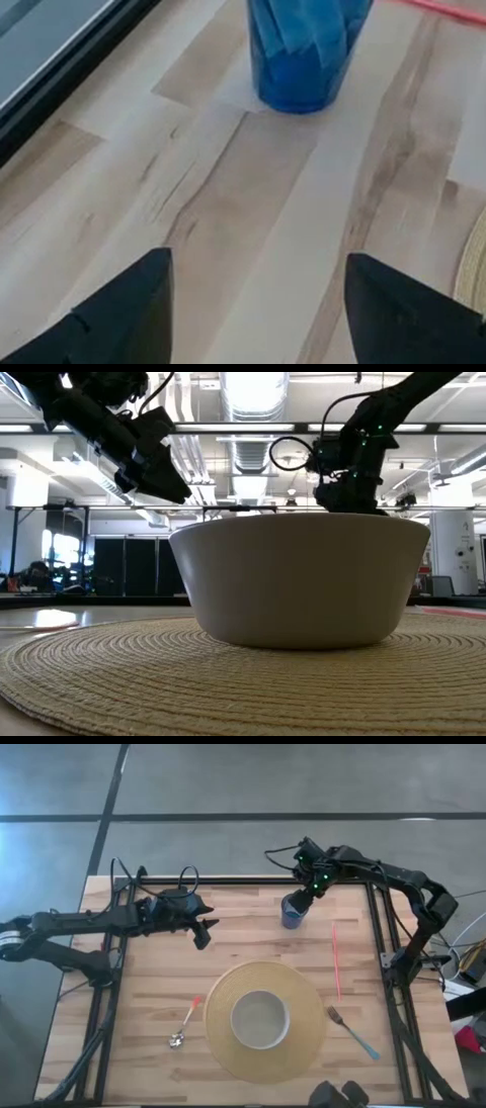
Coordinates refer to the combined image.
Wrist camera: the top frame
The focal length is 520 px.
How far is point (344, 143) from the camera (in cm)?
36.5
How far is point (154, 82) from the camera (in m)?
0.403
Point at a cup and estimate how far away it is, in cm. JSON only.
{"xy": [312, 9], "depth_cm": 30.8}
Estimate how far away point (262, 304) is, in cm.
29.5
